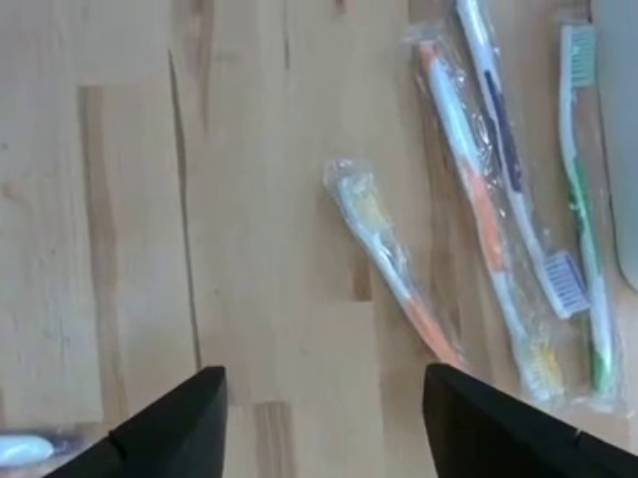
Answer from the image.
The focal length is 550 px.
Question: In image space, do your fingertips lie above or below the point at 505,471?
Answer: above

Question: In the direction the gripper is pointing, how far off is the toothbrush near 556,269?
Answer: 155 mm

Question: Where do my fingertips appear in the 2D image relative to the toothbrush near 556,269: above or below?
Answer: below

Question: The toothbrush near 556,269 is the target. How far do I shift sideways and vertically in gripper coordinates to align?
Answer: 119 mm right, then 23 mm down

